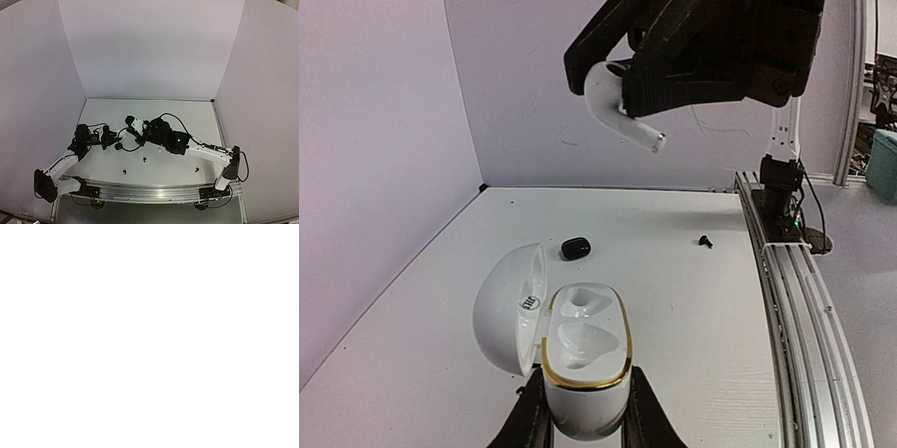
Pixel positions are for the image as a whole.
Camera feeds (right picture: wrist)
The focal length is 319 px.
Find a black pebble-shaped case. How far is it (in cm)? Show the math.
Location: (575, 247)
Opposite edges: (560, 254), (590, 244)
Size in the image = √((590 - 560)² + (254 - 244)²) = 32 px
Real size ≈ 6.0 cm
Distance = focal length × real size / size in the image = 319 × 6.0 / 32 = 59.8 cm
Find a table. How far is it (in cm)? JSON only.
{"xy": [701, 308], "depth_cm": 45.0}
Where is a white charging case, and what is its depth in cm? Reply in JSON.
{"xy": [579, 396], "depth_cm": 6.4}
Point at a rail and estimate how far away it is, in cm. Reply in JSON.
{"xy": [794, 280], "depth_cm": 44.8}
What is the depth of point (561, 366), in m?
0.069
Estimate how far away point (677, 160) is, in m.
0.794
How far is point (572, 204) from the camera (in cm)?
77.6
